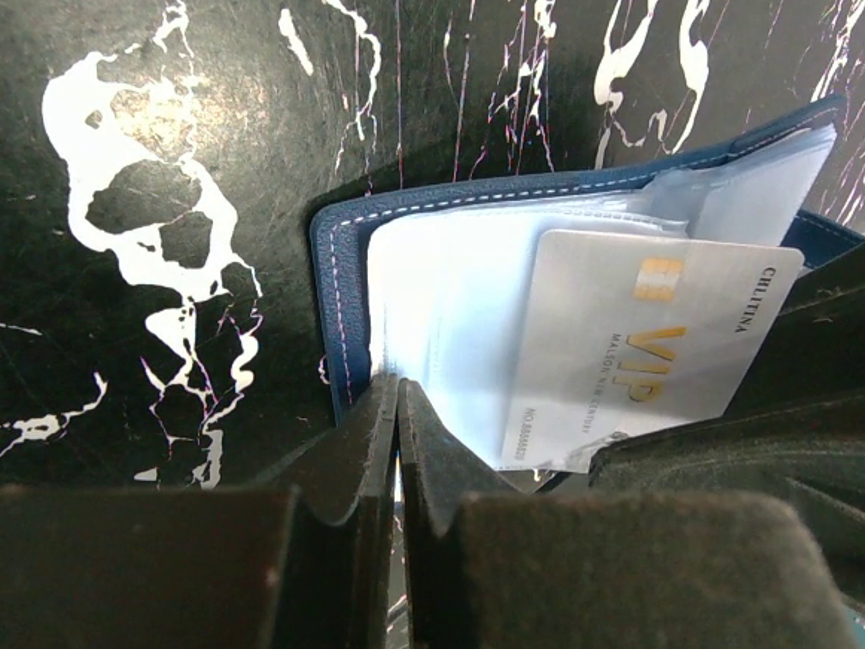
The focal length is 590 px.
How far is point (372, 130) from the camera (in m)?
0.115
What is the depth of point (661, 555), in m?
0.031
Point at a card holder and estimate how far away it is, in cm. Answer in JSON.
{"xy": [341, 232], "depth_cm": 11.9}
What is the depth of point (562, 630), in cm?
2.9
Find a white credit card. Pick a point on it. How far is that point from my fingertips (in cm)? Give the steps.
Where the fingertips would meet: at (394, 390), depth ≈ 14.9 cm
White credit card: at (645, 328), depth ≈ 13.8 cm
Forward = object depth - fingertip depth = 13.8 - 14.9 = -1.1 cm
Right of the fingertips ≈ 6.0 cm
Down from the fingertips ≈ -1.6 cm
Straight-line distance = sqrt(forward^2 + right^2 + down^2) = sqrt((-1.1)^2 + 6.0^2 + (-1.6)^2) = 6.3 cm
